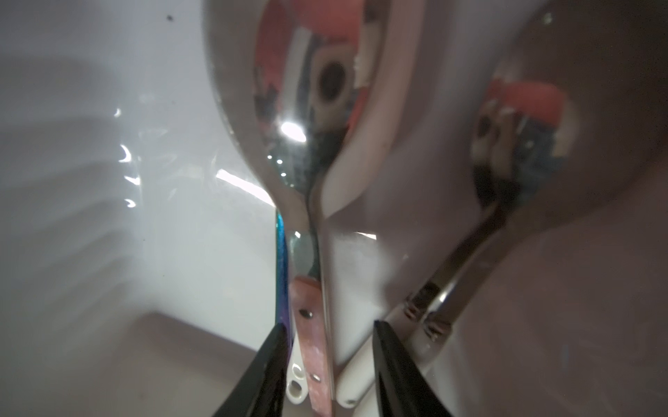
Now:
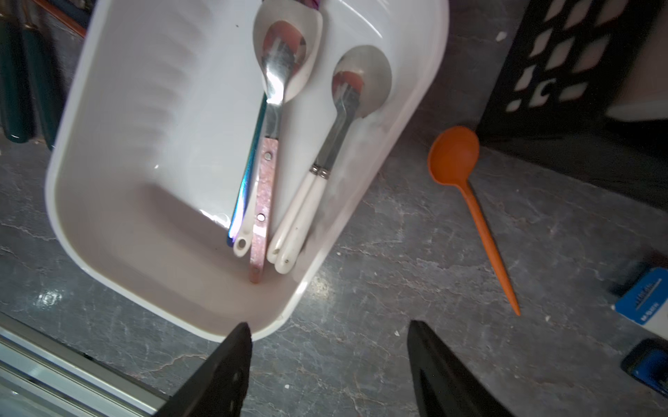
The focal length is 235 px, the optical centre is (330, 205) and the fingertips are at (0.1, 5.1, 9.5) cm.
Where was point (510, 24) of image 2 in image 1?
out of view
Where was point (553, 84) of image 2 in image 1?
out of view
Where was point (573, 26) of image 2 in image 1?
out of view
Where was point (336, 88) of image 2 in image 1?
[469, 149]
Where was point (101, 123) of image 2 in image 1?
out of view
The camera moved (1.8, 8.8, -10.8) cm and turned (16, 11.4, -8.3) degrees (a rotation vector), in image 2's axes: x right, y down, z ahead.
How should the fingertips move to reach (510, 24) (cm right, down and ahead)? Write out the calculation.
Same point in image 1: out of view, so can't triangulate
Estimated depth ≈ 17.3 cm
Right of the camera ≈ 13.4 cm
Down from the camera ≈ -12.5 cm
Offset = (right, down, depth) - fingertips = (13.4, -12.5, 17.3) - (0.1, 5.1, 9.5) = (13.3, -17.6, 7.8) cm
Between the fingers? no
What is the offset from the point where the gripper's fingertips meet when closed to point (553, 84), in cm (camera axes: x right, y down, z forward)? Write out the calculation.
Same point in image 1: out of view, so can't triangulate
Estimated depth ≈ 13.3 cm
Right of the camera ≈ 12.7 cm
Down from the camera ≈ -6.4 cm
Offset = (right, down, depth) - fingertips = (12.7, -6.4, 13.3) - (0.1, 5.1, 9.5) = (12.6, -11.5, 3.8) cm
Between the fingers? no
